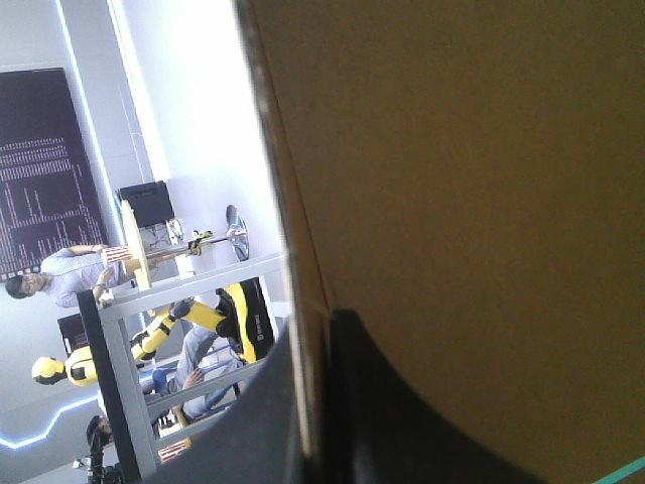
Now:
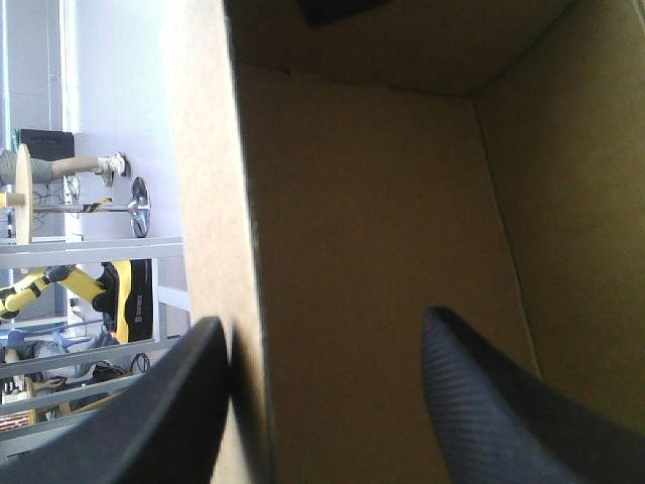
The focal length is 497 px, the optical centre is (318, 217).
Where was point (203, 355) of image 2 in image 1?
on the gripper
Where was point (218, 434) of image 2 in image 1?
on the gripper
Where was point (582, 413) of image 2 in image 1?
on the gripper
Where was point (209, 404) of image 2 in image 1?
on the gripper
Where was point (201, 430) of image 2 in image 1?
on the gripper
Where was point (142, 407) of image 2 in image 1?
on the gripper
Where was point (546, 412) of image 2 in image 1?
on the gripper
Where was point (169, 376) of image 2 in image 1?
on the gripper
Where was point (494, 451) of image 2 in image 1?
on the gripper
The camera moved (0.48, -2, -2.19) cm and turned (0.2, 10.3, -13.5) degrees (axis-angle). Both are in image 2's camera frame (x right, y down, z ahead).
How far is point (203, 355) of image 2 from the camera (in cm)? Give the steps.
Same point in image 1: it moves with the camera, so can't triangulate
Estimated depth ≈ 9.8 cm
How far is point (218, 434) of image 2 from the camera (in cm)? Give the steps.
Same point in image 1: it moves with the camera, so can't triangulate
Estimated depth ≈ 10.7 cm
